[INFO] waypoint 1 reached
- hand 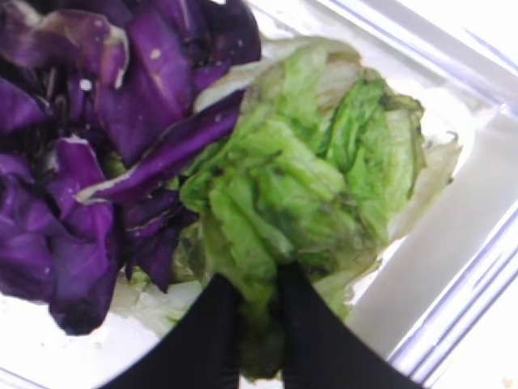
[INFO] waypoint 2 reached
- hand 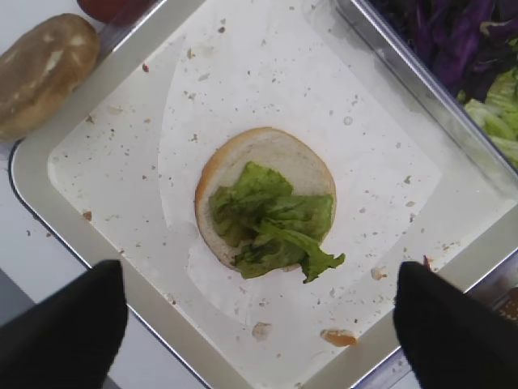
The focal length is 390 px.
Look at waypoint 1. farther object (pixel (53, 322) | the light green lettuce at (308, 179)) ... pixel (53, 322)
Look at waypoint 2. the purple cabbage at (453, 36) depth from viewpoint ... 235 millimetres
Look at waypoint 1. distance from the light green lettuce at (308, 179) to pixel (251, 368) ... 51 millimetres
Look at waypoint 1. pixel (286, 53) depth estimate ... 112 millimetres
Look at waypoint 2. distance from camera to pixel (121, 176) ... 261 millimetres
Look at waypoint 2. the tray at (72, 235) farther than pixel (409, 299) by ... 141 millimetres
